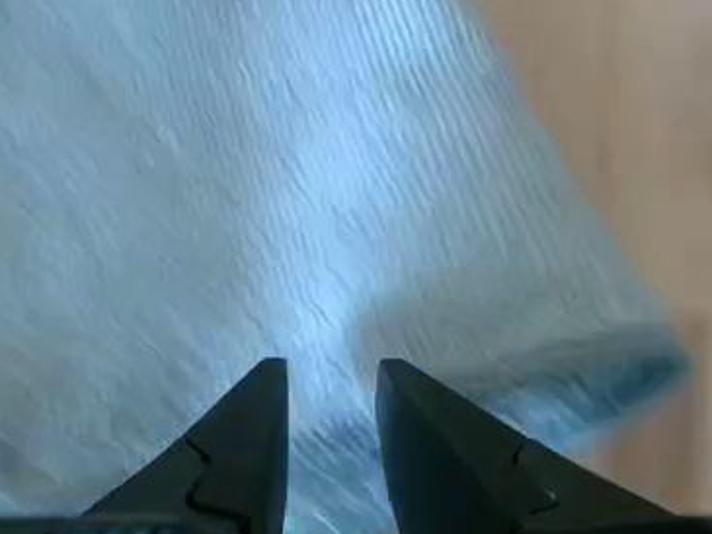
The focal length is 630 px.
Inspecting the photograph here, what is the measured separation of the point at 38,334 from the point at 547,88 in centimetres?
15.4

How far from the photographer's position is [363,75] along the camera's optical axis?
17.0cm

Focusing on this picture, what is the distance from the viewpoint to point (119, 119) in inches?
5.84

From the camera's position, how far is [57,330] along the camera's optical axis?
13.3 centimetres

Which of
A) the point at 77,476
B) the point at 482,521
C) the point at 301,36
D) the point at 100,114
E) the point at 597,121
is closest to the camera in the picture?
the point at 482,521

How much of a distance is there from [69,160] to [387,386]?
9.5 centimetres

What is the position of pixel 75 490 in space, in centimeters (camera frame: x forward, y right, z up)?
(12.5, -5.9, -4.7)

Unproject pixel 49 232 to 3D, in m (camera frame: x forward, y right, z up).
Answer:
(0.137, -0.070, 0.008)

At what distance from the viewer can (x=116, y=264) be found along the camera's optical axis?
14.0 cm

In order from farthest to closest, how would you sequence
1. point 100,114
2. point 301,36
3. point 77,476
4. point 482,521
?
point 301,36
point 100,114
point 77,476
point 482,521

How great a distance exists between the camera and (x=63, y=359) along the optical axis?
0.432ft

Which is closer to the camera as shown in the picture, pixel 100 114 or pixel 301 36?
pixel 100 114

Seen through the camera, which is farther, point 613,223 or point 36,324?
point 613,223

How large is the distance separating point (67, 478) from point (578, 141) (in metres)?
0.161

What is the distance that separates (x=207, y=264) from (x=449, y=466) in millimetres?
89

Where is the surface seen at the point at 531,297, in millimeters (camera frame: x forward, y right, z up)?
(169, 45, -8)

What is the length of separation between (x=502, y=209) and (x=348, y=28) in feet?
0.209

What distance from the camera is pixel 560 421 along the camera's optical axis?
163 millimetres

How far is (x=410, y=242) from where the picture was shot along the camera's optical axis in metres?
0.163

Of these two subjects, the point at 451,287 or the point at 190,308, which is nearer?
the point at 190,308

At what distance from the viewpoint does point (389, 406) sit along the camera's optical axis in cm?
9.6

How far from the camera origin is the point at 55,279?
135mm

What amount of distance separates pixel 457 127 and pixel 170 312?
0.091 m
